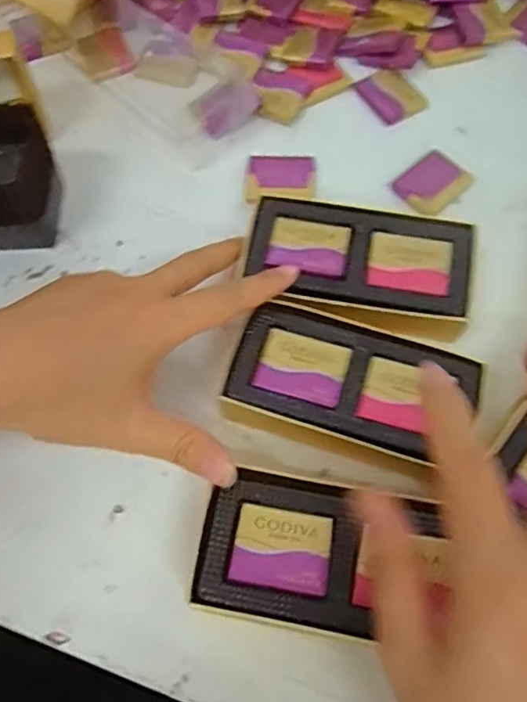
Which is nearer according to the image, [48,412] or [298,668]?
[48,412]

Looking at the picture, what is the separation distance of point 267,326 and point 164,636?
0.477 ft

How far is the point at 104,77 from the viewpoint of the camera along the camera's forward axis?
39.8cm

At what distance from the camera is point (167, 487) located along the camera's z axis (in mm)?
289

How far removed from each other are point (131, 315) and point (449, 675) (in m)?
0.17

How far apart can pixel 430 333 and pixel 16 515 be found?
8.38 inches

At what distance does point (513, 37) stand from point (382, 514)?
13.78 inches

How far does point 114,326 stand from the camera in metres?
0.25

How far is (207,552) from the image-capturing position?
0.799ft

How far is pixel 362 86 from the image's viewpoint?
15.13 inches

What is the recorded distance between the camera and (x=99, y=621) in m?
0.27

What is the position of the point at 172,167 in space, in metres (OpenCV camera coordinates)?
(-0.055, -0.112, 0.365)

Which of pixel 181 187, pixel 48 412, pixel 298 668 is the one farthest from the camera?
pixel 181 187

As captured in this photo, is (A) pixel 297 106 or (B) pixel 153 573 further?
(A) pixel 297 106

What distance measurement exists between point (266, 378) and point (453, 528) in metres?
0.12

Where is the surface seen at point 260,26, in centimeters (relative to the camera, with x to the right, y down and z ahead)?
(-0.2, -22.0, 40.5)

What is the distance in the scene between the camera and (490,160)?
36.1 cm

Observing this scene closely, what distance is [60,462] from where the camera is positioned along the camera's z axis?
0.958 ft

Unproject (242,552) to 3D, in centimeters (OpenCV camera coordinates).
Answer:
(-0.8, 8.1, 24.4)

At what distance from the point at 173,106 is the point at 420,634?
1.092ft

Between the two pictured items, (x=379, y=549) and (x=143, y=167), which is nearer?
(x=379, y=549)

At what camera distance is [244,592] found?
0.779 ft

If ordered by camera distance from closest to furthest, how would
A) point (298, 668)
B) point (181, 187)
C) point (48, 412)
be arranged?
point (48, 412), point (298, 668), point (181, 187)
